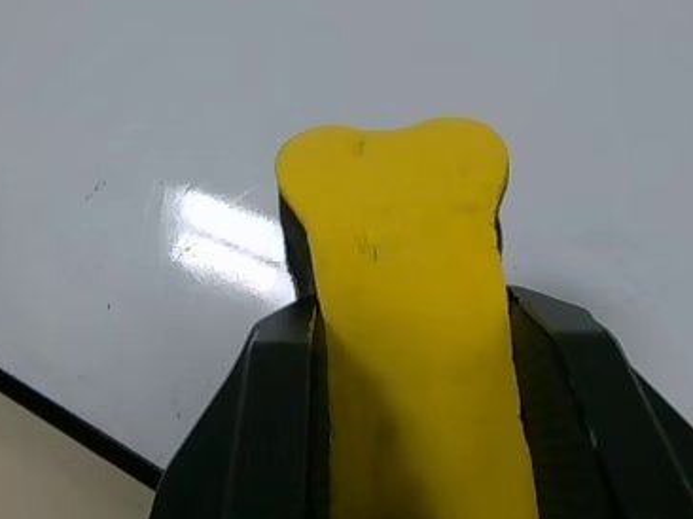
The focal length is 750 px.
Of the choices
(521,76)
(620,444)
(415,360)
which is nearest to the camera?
(620,444)

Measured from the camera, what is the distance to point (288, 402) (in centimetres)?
7.3

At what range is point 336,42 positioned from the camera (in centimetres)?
16.4

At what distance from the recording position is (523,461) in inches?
3.52

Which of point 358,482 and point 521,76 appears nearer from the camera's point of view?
point 358,482

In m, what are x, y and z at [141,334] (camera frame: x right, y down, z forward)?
(-0.041, 0.015, 0.148)

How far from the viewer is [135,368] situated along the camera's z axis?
14.6 centimetres

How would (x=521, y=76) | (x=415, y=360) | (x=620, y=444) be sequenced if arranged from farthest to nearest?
1. (x=521, y=76)
2. (x=415, y=360)
3. (x=620, y=444)

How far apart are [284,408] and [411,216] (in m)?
0.041

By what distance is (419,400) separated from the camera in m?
0.092

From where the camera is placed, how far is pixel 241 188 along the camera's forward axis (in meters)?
0.155

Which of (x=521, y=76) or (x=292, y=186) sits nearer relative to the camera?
(x=292, y=186)

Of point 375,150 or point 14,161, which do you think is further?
point 14,161

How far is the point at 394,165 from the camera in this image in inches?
4.29

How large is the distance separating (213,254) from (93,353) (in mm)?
31

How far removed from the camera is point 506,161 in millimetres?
112

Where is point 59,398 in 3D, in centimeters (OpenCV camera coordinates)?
(-5.8, 2.8, 14.9)

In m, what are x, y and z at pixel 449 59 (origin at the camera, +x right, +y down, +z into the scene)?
(0.022, -0.042, 0.157)

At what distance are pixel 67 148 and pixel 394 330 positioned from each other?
4.22 inches

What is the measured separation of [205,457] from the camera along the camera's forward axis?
69 millimetres

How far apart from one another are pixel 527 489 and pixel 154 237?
0.315 ft

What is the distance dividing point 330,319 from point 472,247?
2.2cm

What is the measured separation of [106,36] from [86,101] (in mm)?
18
